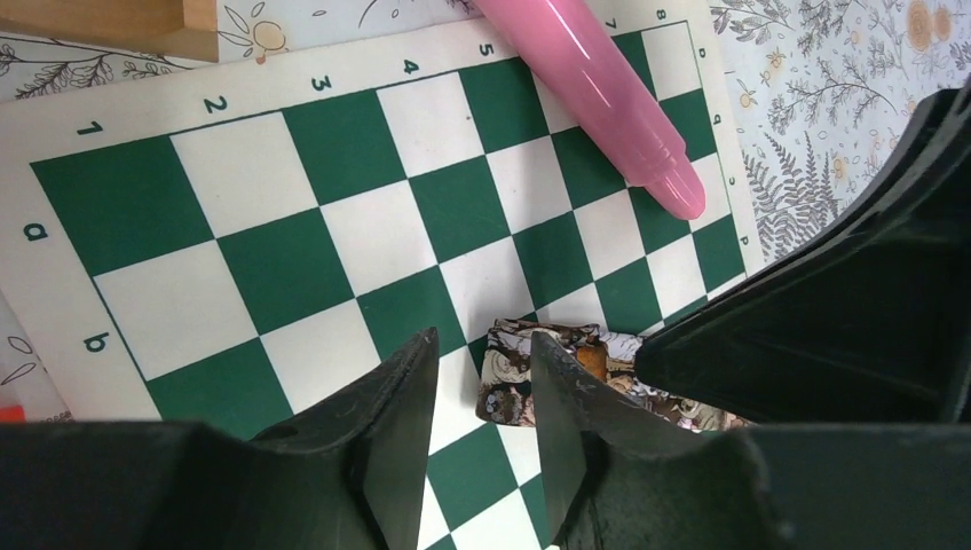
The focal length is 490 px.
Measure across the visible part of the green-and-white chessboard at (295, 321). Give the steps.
Physical span: about 33.9 cm
Endpoints: (47, 366), (755, 239)
Span in pixels = sqrt((755 - 47)^2 + (366 - 239)^2) = 719 px
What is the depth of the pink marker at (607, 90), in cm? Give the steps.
Physical span: about 3.1 cm
Endpoints: (575, 118), (632, 69)
Span in pixels = sqrt((632 - 575)^2 + (118 - 69)^2) = 75 px
Distance from the camera = focal length * physical span / span in pixels = 490 * 3.1 / 75 = 20.3 cm
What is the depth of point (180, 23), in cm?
14.5
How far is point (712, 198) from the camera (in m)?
0.283
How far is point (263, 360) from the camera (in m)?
0.177
